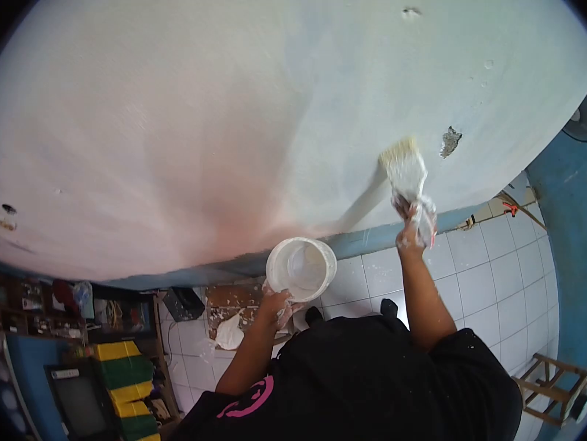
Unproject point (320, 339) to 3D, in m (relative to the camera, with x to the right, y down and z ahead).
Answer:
(0.154, 0.698, 1.196)

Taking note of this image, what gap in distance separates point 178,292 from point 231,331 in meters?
0.77

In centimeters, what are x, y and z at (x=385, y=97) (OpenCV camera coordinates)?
(11.5, -15.7, 23.7)

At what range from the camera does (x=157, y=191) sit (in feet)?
1.11

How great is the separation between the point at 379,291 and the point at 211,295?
927 millimetres

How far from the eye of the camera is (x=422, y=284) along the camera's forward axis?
34.7 cm

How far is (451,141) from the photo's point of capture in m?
0.34

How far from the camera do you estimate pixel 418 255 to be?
0.36 m

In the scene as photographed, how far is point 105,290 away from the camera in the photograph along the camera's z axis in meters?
1.15

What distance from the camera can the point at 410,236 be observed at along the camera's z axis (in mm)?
332

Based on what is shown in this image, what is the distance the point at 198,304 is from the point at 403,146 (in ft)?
5.21

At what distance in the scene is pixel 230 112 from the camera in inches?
9.16

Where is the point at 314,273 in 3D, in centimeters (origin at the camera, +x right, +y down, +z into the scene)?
(6.1, 15.3, 63.7)

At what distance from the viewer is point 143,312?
1.42 metres

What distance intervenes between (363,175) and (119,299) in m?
1.79

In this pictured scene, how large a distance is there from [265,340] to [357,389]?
4.410 feet

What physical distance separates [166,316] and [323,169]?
1915mm

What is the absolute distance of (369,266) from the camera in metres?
1.30
